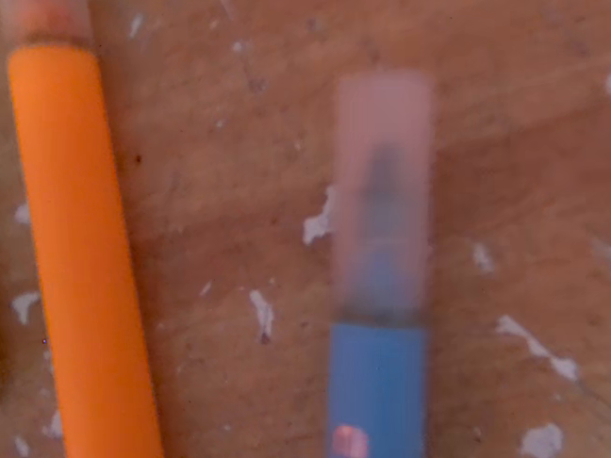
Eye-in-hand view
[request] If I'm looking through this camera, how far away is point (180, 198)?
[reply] ~4.7 inches.
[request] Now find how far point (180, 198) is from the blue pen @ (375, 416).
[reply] ~2.1 inches.
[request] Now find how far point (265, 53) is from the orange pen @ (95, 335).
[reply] ~2.2 inches.
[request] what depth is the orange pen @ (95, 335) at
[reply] ~4.4 inches.
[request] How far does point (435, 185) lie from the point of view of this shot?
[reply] ~4.1 inches.
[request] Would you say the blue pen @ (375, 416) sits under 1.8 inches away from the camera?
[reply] No.
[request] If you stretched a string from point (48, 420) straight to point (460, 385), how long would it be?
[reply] ~3.2 inches.
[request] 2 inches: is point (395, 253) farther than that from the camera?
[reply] Yes.
